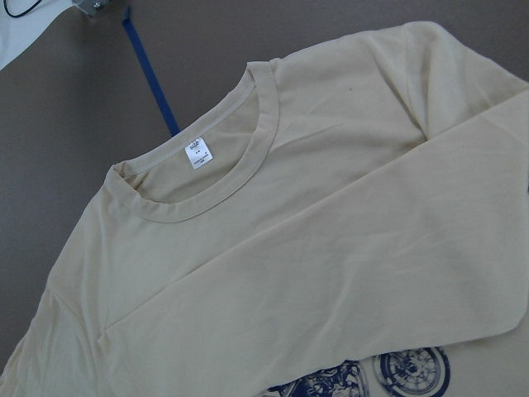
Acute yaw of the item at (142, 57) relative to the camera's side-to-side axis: 66°
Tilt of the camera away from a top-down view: 20°
